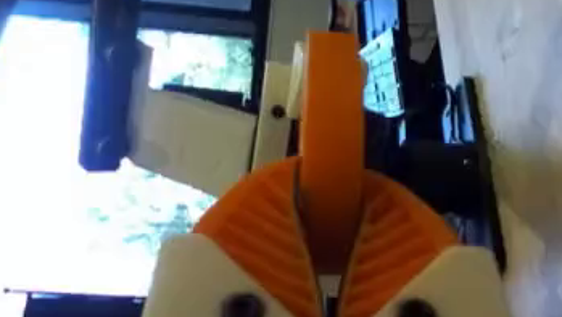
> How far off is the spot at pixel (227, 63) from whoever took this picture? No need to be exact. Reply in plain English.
It's roughly 3.2 metres from the lens.
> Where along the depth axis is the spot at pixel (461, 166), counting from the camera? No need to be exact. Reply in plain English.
Roughly 0.5 metres from the viewpoint.
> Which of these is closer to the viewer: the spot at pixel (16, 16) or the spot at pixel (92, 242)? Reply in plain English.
The spot at pixel (92, 242) is the nearer one.
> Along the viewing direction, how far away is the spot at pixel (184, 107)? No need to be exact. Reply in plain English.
It's roughly 0.4 metres from the lens.
